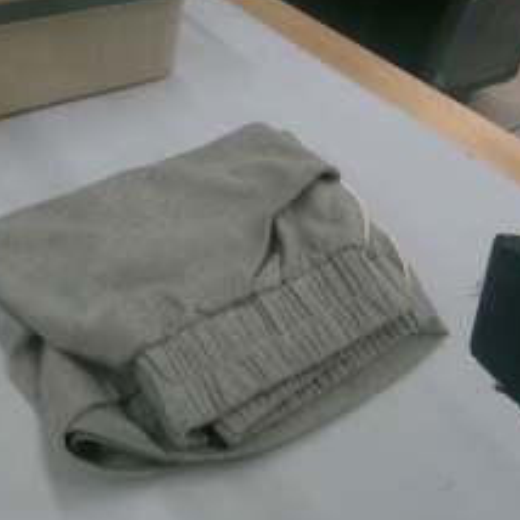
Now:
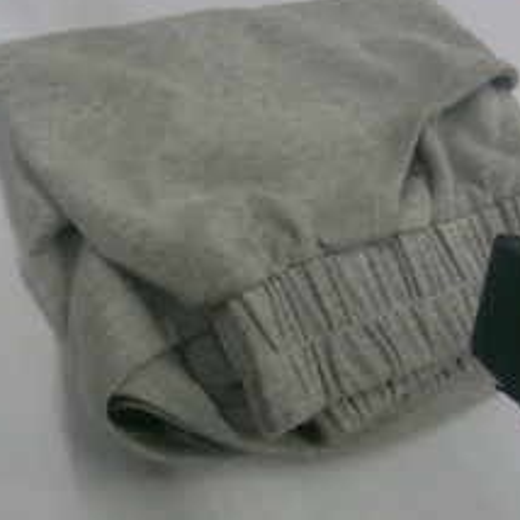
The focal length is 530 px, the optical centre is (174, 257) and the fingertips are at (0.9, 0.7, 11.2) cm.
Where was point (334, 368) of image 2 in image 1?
[219, 390]
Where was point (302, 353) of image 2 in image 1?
[194, 384]
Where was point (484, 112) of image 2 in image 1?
[318, 200]
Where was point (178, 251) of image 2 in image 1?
[100, 332]
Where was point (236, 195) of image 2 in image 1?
[143, 291]
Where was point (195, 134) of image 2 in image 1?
[112, 258]
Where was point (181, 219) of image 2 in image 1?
[103, 313]
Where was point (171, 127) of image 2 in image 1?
[95, 256]
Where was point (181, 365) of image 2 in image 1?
[122, 413]
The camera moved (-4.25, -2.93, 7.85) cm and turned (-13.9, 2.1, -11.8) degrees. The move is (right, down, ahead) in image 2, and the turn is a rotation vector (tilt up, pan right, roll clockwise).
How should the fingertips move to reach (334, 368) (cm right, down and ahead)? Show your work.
Match in image 1: (219, 390)
Lens distortion: small
Without the rotation = (219, 390) rotated by (13.9, -2.1, 11.8) degrees = (184, 264)
Parallax in x = 184 - 334 = -150 px
Pixels from centre = 184 - 174 = 10 px
Depth = (focal length * move right - pixels from centre * move ahead) / parallax = (530 * (-4.25) - 10 * 7.85) / (-150) = (-2252.5 - 78.5) / (-150) = -2331 / (-150) = 15.5 cm
Right of the camera = (x - centre x) * depth / focal length = (334 - 174) * 15.5 / 530 = 4.7 cm
Down from the camera = (y - centre y) * depth / focal length = (368 - 257) * 15.5 / 530 = 3.2 cm
From the fingertips = (right, down, depth) - fingertips = (4.7, 3.2, 15.5) - (0.9, 0.7, 11.2) = (3.8, 2.5, 4.3) cm
Between the fingers? no
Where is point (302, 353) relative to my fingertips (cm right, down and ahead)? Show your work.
Match in image 1: (194, 384)
Lens distortion: small
Without the rotation = (194, 384) rotated by (13.9, -2.1, 11.8) degrees = (162, 253)
Parallax in x = 162 - 302 = -140 px
Pixels from centre = 162 - 174 = -12 px
Depth = (focal length * move right - pixels from centre * move ahead) / parallax = (530 * (-4.25) - (-12) * 7.85) / (-140) = (-2252.5 - (-94.2)) / (-140) = -2158.3 / (-140) = 15.4 cm
Right of the camera = (x - centre x) * depth / focal length = (302 - 174) * 15.4 / 530 = 3.7 cm
Down from the camera = (y - centre y) * depth / focal length = (353 - 257) * 15.4 / 530 = 2.8 cm
From the fingertips = (right, down, depth) - fingertips = (3.7, 2.8, 15.4) - (0.9, 0.7, 11.2) = (2.8, 2.1, 4.2) cm
Between the fingers? no
